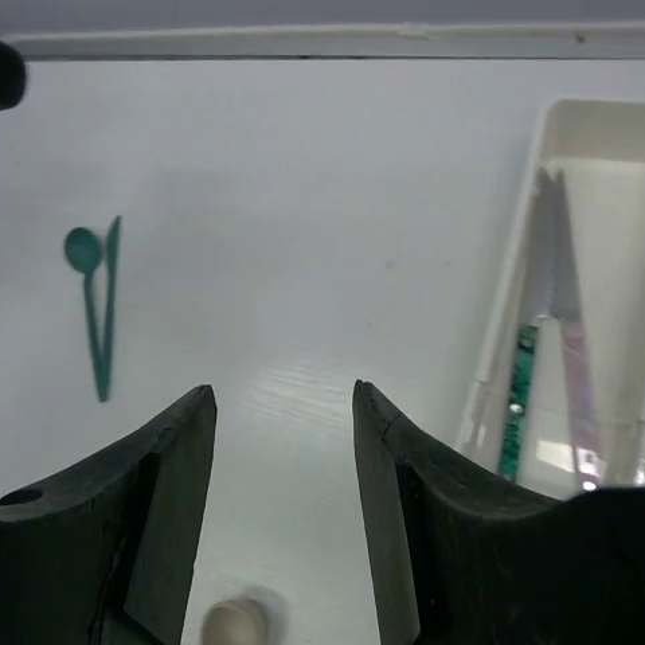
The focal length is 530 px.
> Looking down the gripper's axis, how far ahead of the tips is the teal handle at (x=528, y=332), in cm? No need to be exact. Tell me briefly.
Roughly 15 centimeters.
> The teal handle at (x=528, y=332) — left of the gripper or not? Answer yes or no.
No
